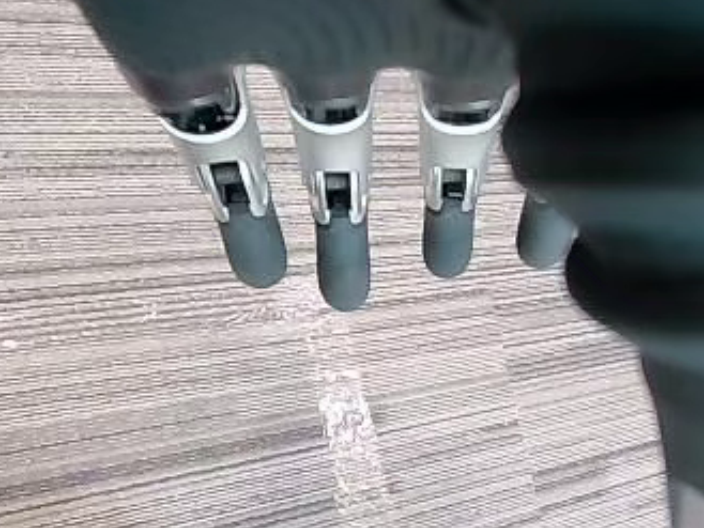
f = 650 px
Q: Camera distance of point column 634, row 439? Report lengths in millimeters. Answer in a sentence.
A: Measured from the camera, point column 634, row 439 is 660 mm away.
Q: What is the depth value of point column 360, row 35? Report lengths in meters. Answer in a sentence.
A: Looking through the camera, point column 360, row 35 is about 0.076 m away.
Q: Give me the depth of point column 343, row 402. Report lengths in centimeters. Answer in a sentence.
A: The camera sees point column 343, row 402 at a depth of 56.2 cm.
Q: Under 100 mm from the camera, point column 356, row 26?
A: Yes.
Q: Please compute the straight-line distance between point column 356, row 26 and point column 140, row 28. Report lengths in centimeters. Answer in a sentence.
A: The estimated distance from point column 140, row 28 to point column 356, row 26 is 2.4 cm.
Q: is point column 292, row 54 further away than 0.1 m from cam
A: No.
